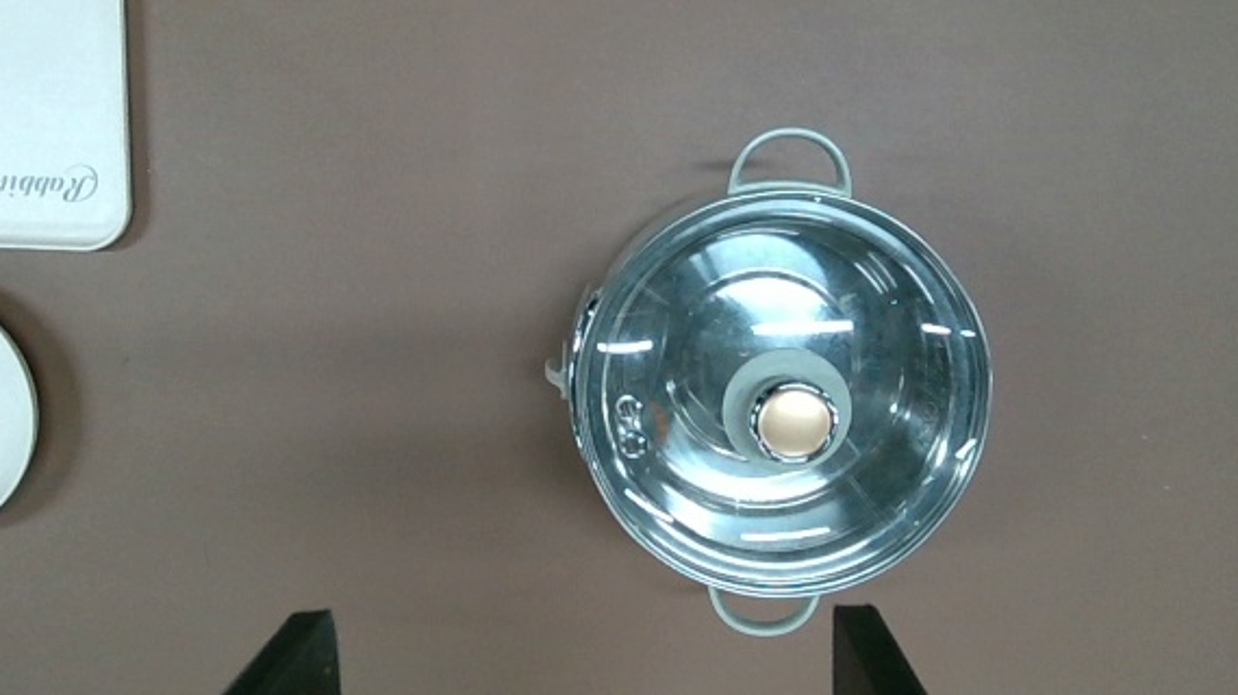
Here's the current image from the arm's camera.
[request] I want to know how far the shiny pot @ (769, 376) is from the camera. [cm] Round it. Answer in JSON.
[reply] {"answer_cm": 45}
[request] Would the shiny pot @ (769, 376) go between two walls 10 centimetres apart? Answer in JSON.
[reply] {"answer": false}
